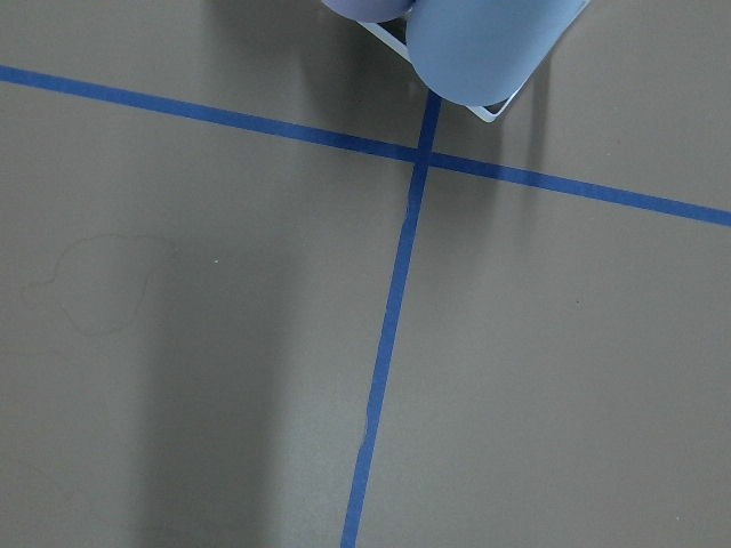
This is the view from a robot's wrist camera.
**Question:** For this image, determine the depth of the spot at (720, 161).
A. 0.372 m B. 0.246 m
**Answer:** A

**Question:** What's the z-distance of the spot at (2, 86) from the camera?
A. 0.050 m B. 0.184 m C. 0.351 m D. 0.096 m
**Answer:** C

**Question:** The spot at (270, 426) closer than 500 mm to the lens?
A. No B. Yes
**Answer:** B

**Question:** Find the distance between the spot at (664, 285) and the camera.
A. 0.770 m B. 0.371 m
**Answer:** B

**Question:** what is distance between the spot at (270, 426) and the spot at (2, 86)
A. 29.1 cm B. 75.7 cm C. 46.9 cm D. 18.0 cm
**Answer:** A

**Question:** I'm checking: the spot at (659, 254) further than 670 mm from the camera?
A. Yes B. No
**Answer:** B

